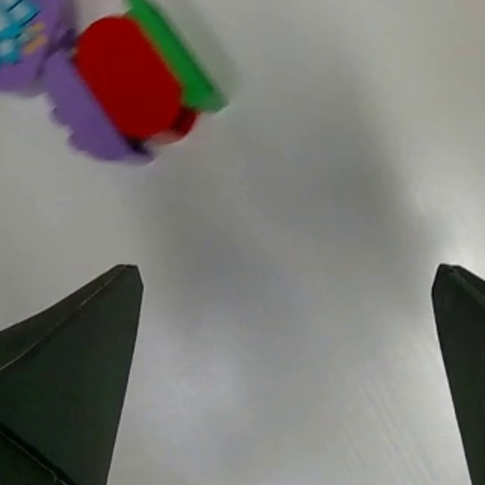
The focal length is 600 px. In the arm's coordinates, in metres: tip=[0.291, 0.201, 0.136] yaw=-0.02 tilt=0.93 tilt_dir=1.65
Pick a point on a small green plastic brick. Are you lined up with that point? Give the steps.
Small green plastic brick: pixel (200, 95)
Spot straight below the gripper: (325, 260)
Error right in the image ≈ -0.056 m
Error up in the image ≈ 0.078 m
Image right, in the arm's axes = (cos(yaw), sin(yaw)) = (cos(-0.02), sin(-0.02)) = (1.000, -0.020)
Image up, in the arm's axes = (-sin(yaw), cos(yaw)) = (0.020, 1.000)
Move = error right · image right + error up · image up = -0.056 · (1.000, -0.020) + 0.078 · (0.020, 1.000) = (-0.054, 0.079) m
Goal = tip + move = (0.291, 0.201) + (-0.054, 0.079) = (0.237, 0.280) m
Length of the move = √((-0.054)² + 0.079²) = 0.096 m
Lined up (within 0.02 m)? 0.096 ≥ 0.02, so no
